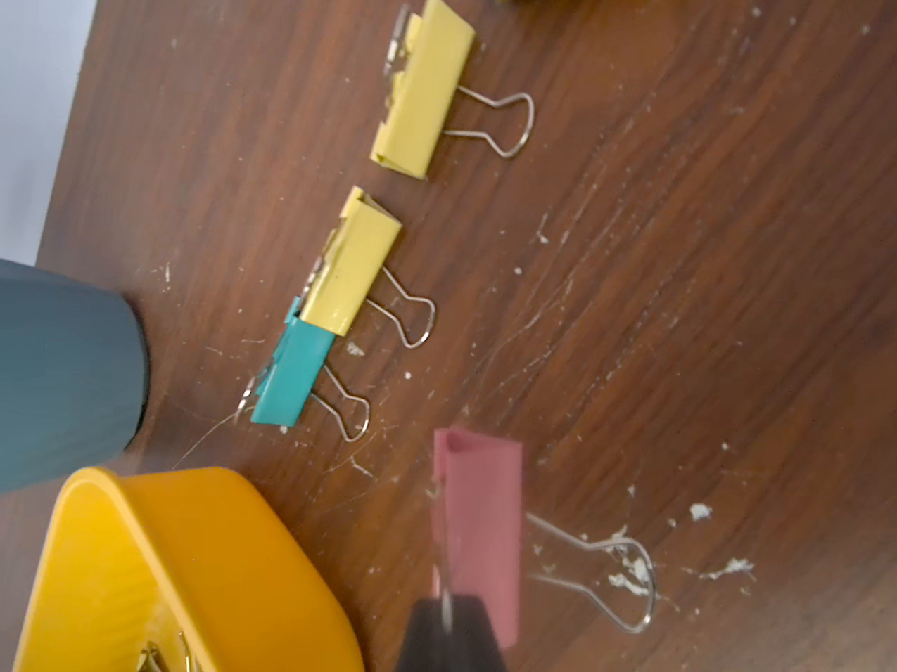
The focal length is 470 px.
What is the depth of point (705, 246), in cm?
13.1
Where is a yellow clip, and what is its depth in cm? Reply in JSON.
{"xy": [360, 242], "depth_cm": 18.4}
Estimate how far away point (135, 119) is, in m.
0.321
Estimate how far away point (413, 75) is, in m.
0.165
